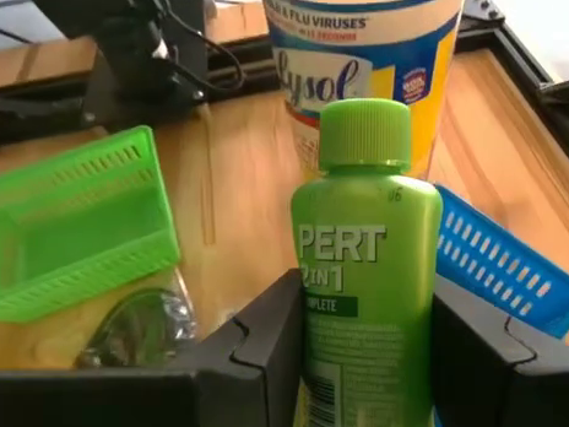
Which is more close to camera, the big white jar seen at (363, 48) or the small green plastic bottle seen at (363, 263)? Reply in plain English. -> Between the big white jar seen at (363, 48) and the small green plastic bottle seen at (363, 263), the one closer to the camera is the small green plastic bottle.
What is the depth separation between the surface at (406, 279) and the surface at (210, 55), the farther of the two? Report lengths in cm. Roughly is fine. Reply in plain English. -> The distance from the camera to the surface at (210, 55) exceeds that to the surface at (406, 279) by 34 cm.
Who's farther from the camera here, the surface at (486, 350) or the surface at (503, 38)? Reply in plain English. -> Ranking the surface at (486, 350) and the surface at (503, 38) by depth, the farther comes out as the surface at (503, 38).
What is the distance between the small green plastic bottle seen at (363, 263) and the big white jar seen at (363, 48), measured point to point? Report lengths in cm. Roughly is fine. Reply in plain English. -> As the crow flies, the small green plastic bottle seen at (363, 263) to the big white jar seen at (363, 48) is 12 cm.
Is the surface at (331, 266) nearer the camera than the surface at (20, 234), or is it the reverse? Reply in plain English. -> For the surface at (331, 266) versus the surface at (20, 234), closer to the camera is the surface at (331, 266).
please estimate depth for the surface at (388, 155)
Report lengths in cm. Roughly is fine. Reply in plain English. -> The camera is separated from the surface at (388, 155) by 8 cm.
